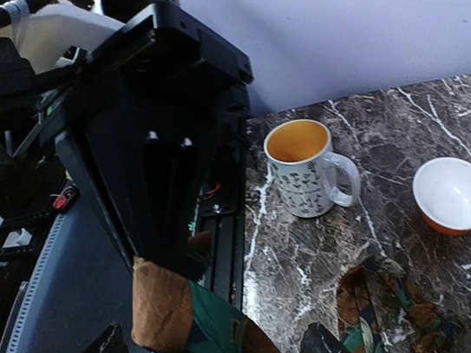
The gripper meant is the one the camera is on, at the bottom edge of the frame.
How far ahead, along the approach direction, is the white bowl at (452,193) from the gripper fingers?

Approx. 228 mm.

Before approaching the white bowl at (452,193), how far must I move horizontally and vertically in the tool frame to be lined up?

The gripper should go 331 mm to the right and 57 mm down.

